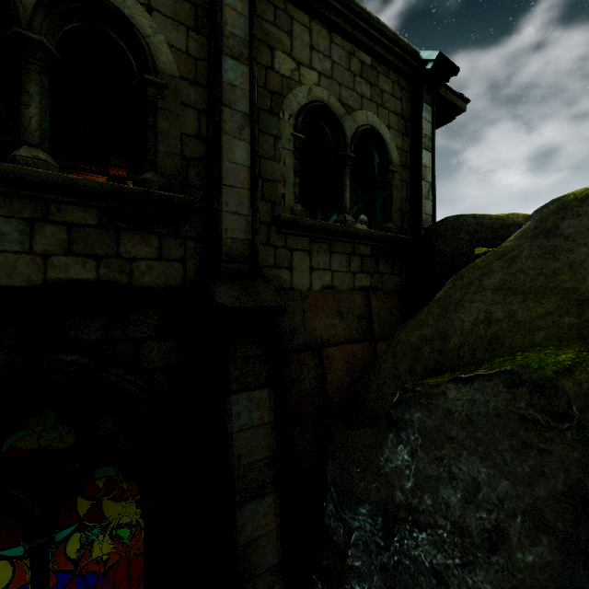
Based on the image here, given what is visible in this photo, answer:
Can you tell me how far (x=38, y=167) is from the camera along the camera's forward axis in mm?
2555

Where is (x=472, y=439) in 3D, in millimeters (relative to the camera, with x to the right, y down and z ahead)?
(1467, 1194, 2426)

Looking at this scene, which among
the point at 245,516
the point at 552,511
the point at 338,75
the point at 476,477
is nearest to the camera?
the point at 552,511

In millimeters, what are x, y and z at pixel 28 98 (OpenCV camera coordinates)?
(-2330, -1724, 2584)

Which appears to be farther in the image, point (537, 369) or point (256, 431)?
point (256, 431)

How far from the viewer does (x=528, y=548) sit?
203 cm

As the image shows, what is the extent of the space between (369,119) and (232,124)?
2682 millimetres

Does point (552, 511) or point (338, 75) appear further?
point (338, 75)

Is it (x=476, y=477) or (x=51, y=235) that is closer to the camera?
(x=476, y=477)

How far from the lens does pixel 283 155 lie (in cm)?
401

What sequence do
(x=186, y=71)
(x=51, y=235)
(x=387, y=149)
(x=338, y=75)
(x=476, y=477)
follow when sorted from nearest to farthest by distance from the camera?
(x=476, y=477)
(x=51, y=235)
(x=186, y=71)
(x=338, y=75)
(x=387, y=149)

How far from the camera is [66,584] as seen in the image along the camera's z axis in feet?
17.3

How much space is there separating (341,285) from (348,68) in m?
3.47

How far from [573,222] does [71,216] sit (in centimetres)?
470

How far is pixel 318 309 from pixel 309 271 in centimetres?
58

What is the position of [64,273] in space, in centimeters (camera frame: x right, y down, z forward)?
(-209, -19, 268)

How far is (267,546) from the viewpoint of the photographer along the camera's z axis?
3.07m

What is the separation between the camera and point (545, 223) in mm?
3004

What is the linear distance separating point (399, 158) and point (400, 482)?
16.8ft

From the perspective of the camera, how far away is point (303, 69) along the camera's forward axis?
13.8 ft

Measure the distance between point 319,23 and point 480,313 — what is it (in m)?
4.67

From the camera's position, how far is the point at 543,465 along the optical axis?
206cm

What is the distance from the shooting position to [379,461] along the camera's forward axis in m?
3.10
